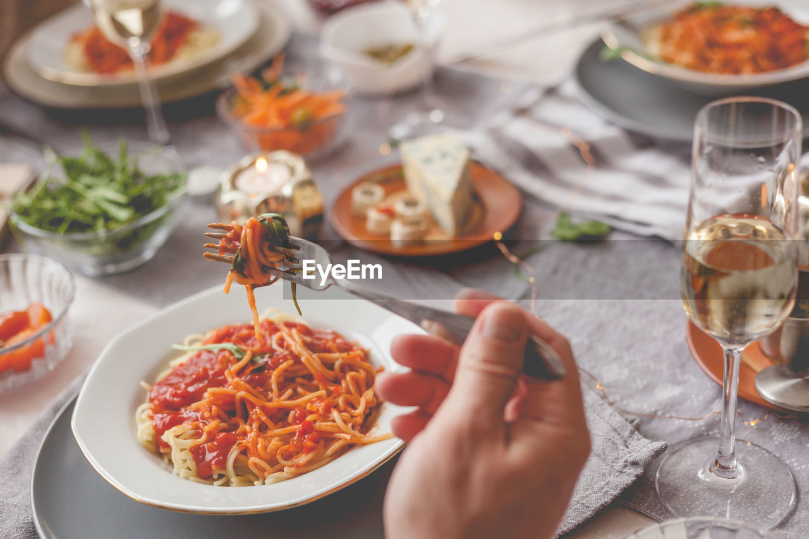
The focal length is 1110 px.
[request] How far away does the silver fork @ (x=406, y=309) sit from the point where this was shot? Tell me briefly.
[reply] Approximately 53.2 centimetres.
[request] Give me the longest visible dimension of the white pasta plate @ (x=153, y=356). Tell me briefly.
[reply] It measures roughly 21.3 centimetres.
